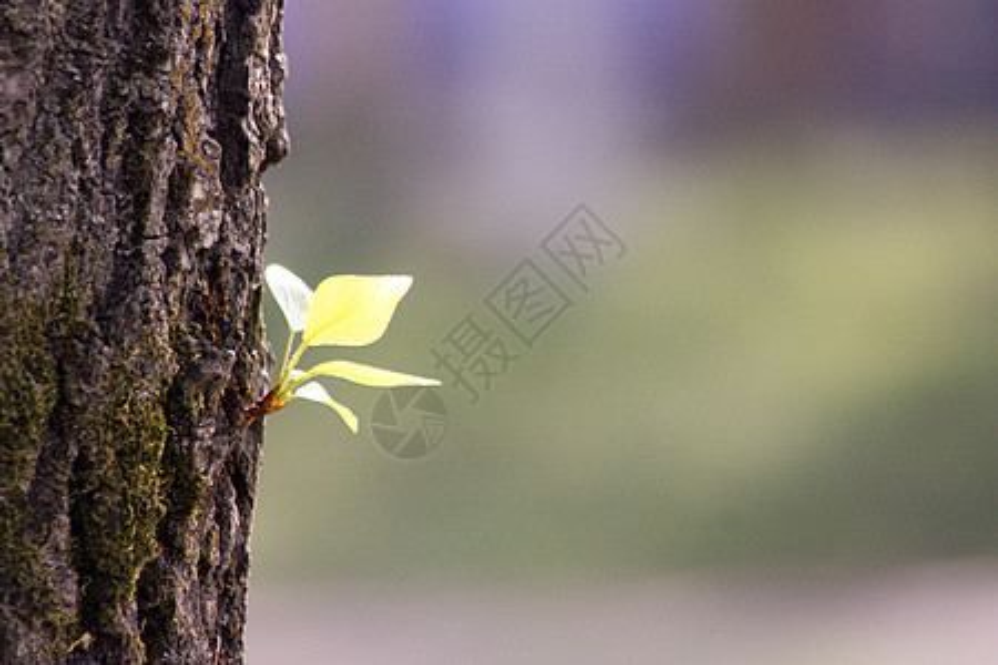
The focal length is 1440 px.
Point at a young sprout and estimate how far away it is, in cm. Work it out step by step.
Pixel: (333, 329)
Opposite edges: (249, 422), (380, 275)
Size in pixels = sqrt((380 - 249)**2 + (422 - 275)**2) = 197 px
Actual size ~ 6.5 cm
Distance from the camera = focal length * actual size / size in pixels = 1440 * 6.5 / 197 = 47.5 cm
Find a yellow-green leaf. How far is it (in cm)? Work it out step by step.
Pixel: (369, 375)
Opposite edges: (311, 369), (438, 384)
Size in pixels = sqrt((438 - 311)**2 + (384 - 369)**2) = 128 px
Actual size ~ 4.2 cm
Distance from the camera = focal length * actual size / size in pixels = 1440 * 4.2 / 128 = 47.2 cm
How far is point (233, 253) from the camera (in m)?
0.467
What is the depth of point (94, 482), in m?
0.429
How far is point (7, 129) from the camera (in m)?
0.412
